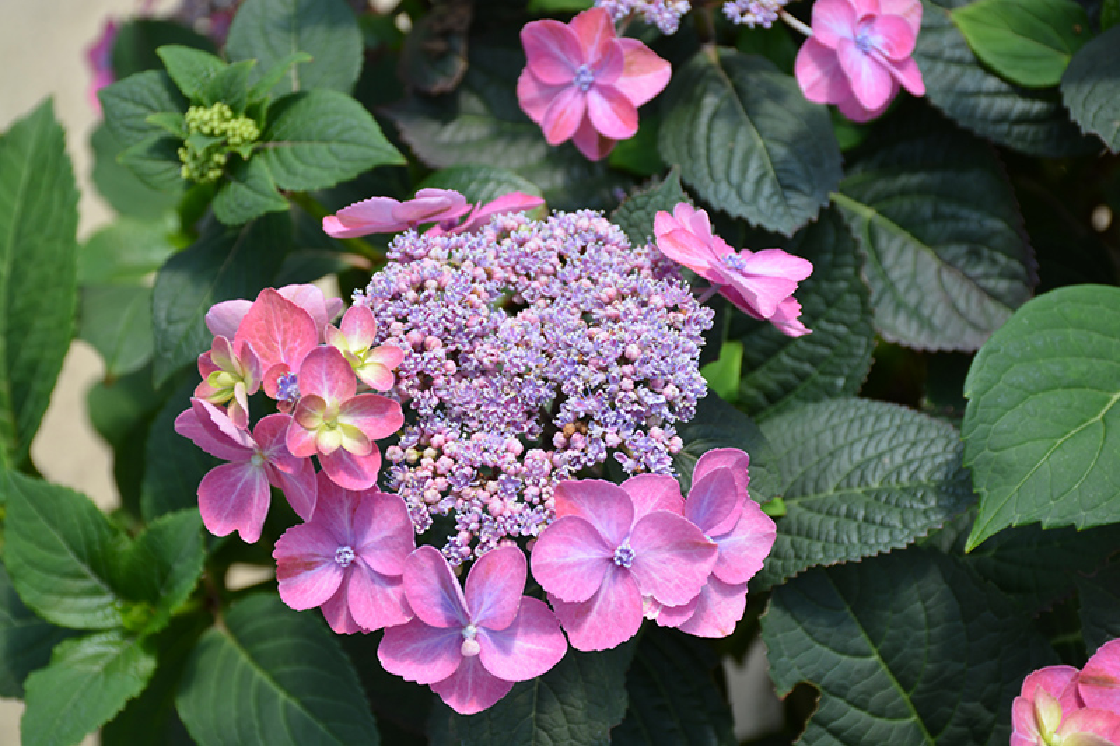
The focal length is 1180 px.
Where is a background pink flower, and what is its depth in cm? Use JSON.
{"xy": [587, 81], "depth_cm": 33.2}
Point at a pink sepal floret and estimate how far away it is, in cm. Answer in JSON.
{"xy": [471, 630], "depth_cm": 25.8}
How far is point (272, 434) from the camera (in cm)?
26.0
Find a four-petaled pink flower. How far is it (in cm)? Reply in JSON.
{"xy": [731, 538], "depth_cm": 27.0}
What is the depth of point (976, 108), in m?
0.38
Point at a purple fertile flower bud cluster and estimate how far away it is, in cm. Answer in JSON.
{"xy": [531, 367], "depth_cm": 27.3}
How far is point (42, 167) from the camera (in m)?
0.40
